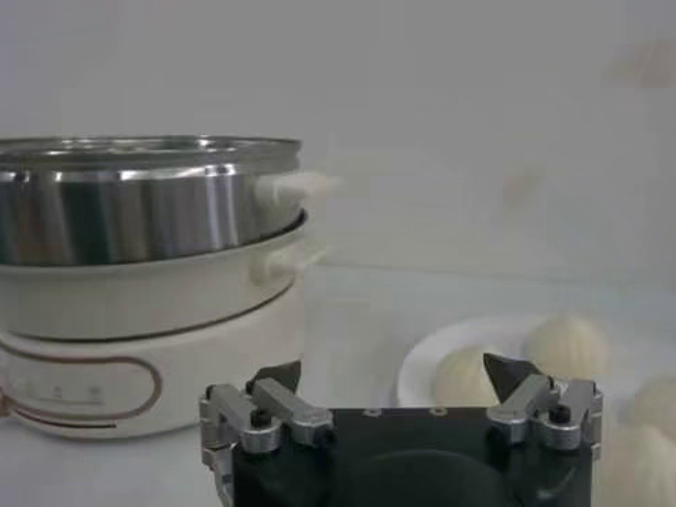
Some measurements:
Question: Could you check which is nearer to the camera, the point at (398,350) or the steamer at pixel (109,207)?
Answer: steamer at pixel (109,207)

Question: Could you check if the point at (625,211) is closer to the camera than 160 centimetres? Reply YES or NO.
Answer: YES

Question: Let me know whether the point at (600,230) is farther from the camera than 50 centimetres. Reply YES or NO.
Answer: YES

Question: What's the z-distance of the baozi at pixel (570,345) from the camera? (Unit: cm) Digits only.
Answer: 45.3

